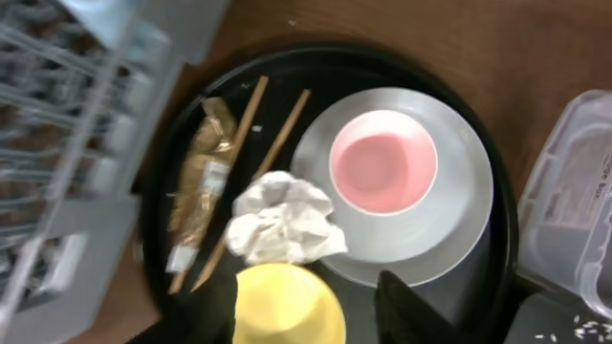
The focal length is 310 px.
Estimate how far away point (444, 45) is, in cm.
31.7
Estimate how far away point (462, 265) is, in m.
0.300
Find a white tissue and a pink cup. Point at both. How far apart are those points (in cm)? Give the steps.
White tissue: at (281, 230), depth ≈ 26.5 cm
Pink cup: at (383, 157), depth ≈ 29.0 cm
Gap in the image plane ≈ 11.3 cm
Depth gap = 29.0 - 26.5 = 2.5 cm
Total distance = √(gap in the image plane² + depth gap²) = √(11.3² + 2.5²) = 11.6 cm
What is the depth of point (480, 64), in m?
0.313
